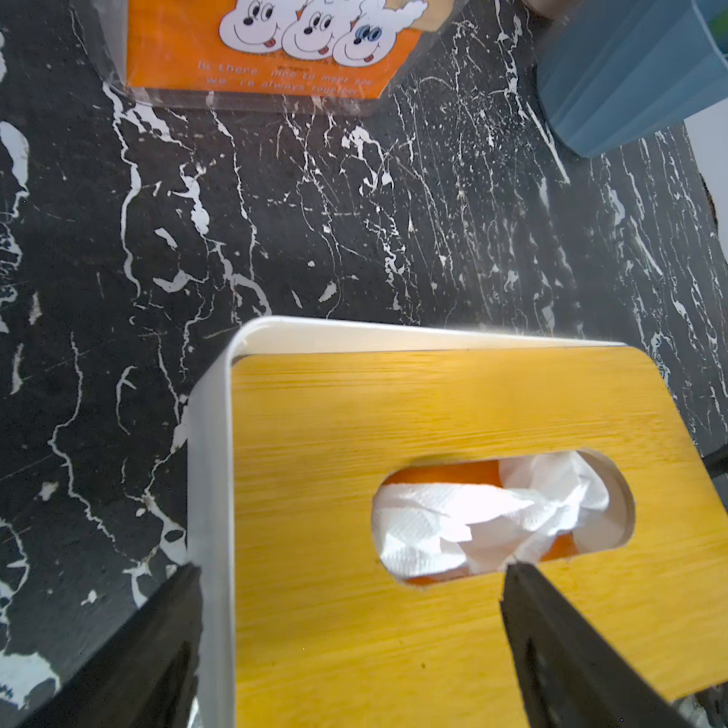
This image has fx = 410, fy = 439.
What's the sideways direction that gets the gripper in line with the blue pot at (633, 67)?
Right
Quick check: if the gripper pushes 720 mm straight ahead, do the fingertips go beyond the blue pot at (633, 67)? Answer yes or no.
Yes
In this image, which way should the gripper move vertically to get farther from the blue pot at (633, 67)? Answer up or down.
Down
